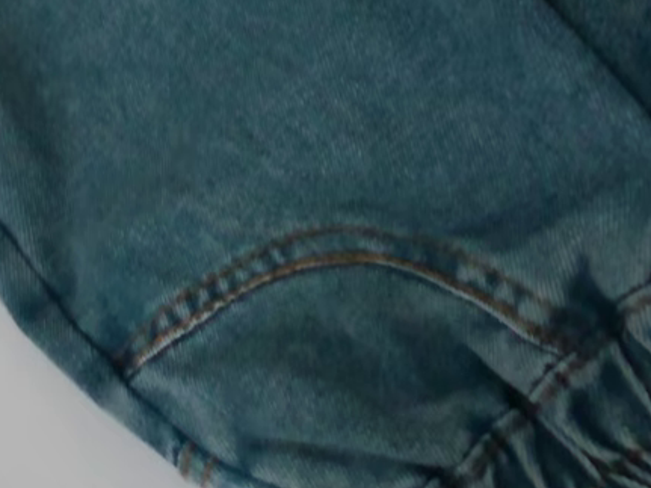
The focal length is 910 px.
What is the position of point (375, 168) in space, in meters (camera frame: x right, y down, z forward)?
(0.012, -0.018, 0.221)

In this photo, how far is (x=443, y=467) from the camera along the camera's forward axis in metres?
0.206

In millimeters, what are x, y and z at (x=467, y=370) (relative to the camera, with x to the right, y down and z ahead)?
(32, 29, 210)

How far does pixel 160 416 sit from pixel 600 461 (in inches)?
4.08

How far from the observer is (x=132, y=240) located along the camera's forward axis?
229mm

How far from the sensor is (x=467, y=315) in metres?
0.210

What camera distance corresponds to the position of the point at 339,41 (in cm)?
23.0

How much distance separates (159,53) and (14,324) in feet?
0.286

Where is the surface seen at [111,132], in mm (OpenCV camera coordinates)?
(-57, -30, 240)

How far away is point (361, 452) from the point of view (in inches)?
8.31

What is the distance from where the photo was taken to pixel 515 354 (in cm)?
20.6

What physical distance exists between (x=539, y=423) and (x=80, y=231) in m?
0.123

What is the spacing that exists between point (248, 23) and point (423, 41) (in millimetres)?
46

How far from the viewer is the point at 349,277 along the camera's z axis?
0.218 meters

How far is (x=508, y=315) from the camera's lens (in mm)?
206

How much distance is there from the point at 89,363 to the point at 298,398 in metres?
0.057

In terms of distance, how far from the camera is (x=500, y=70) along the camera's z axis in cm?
22.0
